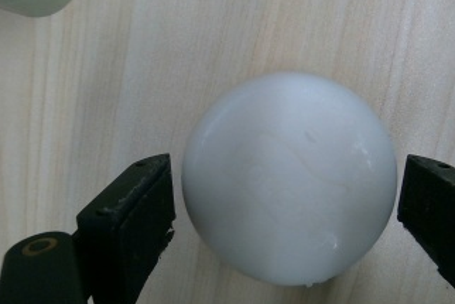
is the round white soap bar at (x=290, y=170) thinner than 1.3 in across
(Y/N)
N
